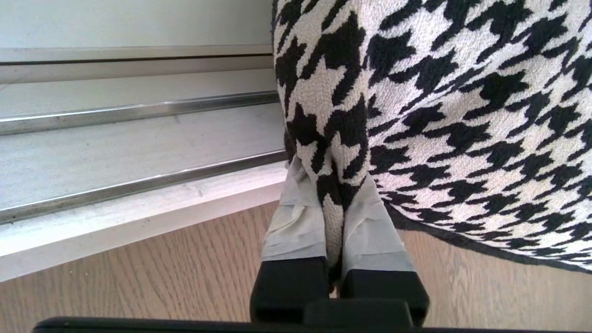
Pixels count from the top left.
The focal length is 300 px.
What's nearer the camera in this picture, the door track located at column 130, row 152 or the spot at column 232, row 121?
door track located at column 130, row 152
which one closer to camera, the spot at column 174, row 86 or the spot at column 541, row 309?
spot at column 174, row 86
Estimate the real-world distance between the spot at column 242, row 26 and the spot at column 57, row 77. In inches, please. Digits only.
4.5
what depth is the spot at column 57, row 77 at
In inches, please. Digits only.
6.1
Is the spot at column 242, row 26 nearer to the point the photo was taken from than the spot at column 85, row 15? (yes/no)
No
